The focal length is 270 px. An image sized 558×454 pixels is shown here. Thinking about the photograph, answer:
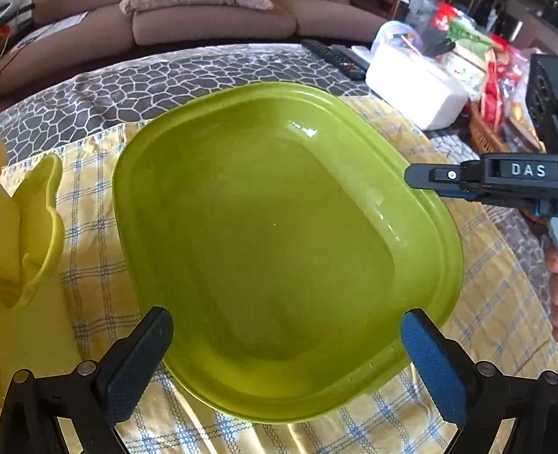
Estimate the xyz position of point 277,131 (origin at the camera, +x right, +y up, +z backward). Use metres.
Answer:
(-0.002, 0.098, -0.268)

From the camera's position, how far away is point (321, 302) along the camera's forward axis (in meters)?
0.20

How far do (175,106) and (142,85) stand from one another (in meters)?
0.10

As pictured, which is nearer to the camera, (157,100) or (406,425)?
(406,425)

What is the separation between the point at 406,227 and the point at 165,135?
0.732 feet

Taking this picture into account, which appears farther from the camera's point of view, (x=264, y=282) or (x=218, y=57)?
(x=218, y=57)

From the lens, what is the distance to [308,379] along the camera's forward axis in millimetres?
145

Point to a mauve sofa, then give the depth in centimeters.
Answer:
[204,25], 72.5 centimeters

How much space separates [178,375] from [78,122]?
1.168 ft

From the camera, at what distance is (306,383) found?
0.14m

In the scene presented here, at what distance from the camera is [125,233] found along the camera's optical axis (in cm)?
16.3

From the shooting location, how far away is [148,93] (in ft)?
1.11

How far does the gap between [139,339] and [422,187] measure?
0.634 ft

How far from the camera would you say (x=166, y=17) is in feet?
2.17

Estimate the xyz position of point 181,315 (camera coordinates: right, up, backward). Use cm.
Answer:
(-6.2, -5.5, -15.8)

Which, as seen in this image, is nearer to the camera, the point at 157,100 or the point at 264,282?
the point at 264,282

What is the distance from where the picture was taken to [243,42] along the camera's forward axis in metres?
0.85

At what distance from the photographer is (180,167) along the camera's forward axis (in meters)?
0.23

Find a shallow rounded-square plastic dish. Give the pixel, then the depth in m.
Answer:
(284, 247), 0.213 m
